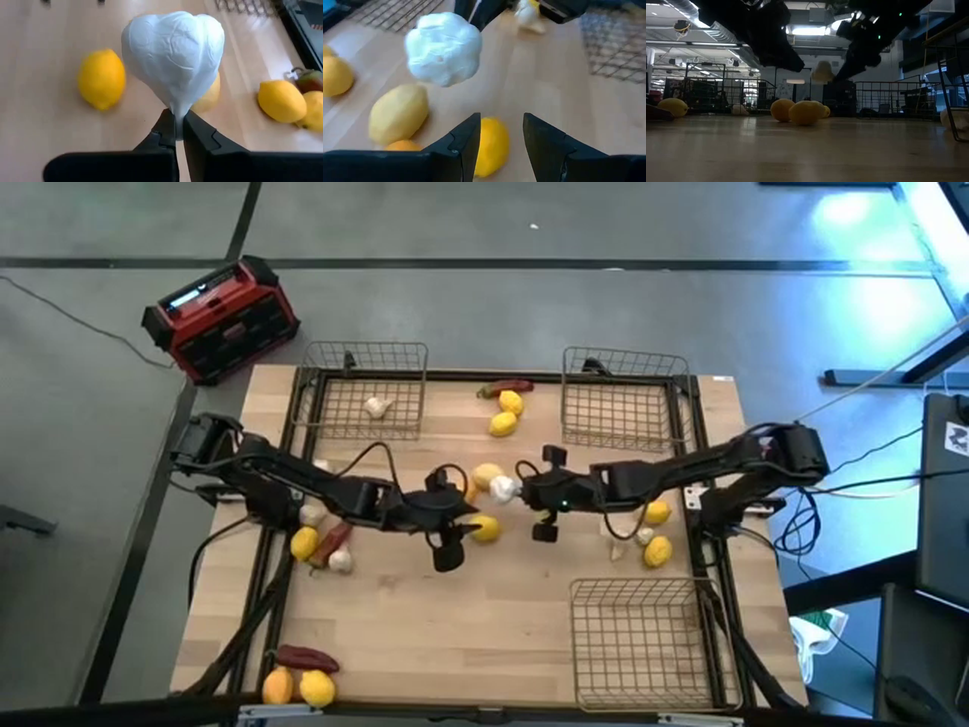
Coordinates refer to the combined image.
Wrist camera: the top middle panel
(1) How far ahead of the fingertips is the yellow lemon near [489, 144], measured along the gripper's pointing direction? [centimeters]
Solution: Approx. 4.2cm
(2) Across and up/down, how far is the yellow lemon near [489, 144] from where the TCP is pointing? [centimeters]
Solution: 0.6cm left and 5.1cm down
